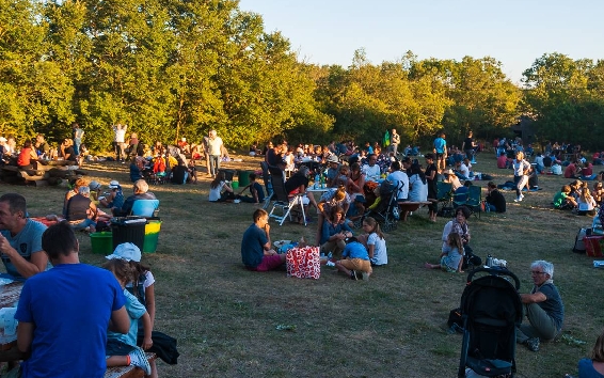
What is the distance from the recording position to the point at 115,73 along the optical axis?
2691 centimetres

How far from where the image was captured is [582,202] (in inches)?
691

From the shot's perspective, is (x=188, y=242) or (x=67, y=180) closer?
(x=188, y=242)

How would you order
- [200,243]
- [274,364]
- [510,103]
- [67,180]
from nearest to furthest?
[274,364] < [200,243] < [67,180] < [510,103]

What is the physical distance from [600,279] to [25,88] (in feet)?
66.7

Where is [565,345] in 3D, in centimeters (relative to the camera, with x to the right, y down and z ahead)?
(274, 162, 709)

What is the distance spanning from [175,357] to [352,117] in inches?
1382

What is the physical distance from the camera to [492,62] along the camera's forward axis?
2559 inches

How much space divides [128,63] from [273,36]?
8.90 m

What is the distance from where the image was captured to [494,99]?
161 ft

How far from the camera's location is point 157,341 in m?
4.86

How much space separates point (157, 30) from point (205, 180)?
29.7 feet

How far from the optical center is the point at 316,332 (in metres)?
7.06

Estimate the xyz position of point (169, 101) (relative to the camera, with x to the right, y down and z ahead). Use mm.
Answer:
(-5457, -3581, 27763)

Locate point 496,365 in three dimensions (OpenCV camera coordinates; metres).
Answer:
(1.45, 1.31, 5.09)

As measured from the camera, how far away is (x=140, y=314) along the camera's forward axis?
14.7ft

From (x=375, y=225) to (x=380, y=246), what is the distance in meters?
0.33

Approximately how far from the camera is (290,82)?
3263cm

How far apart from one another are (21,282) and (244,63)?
2634cm

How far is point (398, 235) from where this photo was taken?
13.3 meters

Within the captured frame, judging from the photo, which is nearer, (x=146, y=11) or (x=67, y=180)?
(x=67, y=180)

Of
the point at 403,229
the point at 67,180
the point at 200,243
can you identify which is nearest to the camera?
the point at 200,243

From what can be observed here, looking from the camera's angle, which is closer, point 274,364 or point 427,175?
point 274,364
